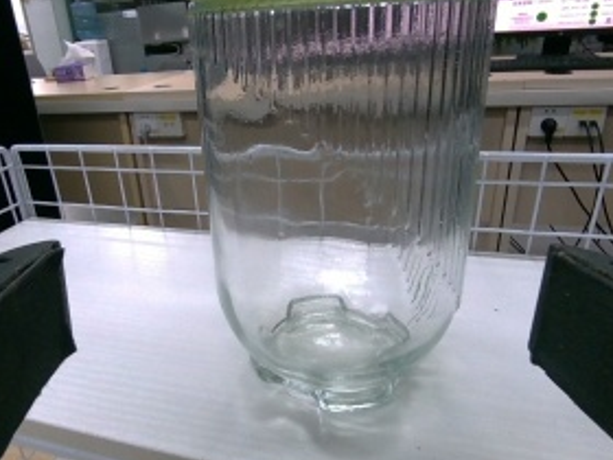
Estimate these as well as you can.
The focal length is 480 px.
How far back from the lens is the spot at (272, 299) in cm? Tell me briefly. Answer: Roughly 13.4 centimetres from the viewpoint.
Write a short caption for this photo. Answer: Ribbed glass jar on a white shelf
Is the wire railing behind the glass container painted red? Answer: No, the wire railing is white.
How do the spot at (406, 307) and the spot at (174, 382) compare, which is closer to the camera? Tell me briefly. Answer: Looks like the spot at (406, 307).
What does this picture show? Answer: A clear ribbed glass jar stands on a white surface between two dark gripper fingers, with a wire railing and office desks behind it.
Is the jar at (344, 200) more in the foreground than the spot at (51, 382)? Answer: yes
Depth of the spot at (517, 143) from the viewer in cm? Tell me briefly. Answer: Maybe 138.0 centimetres.
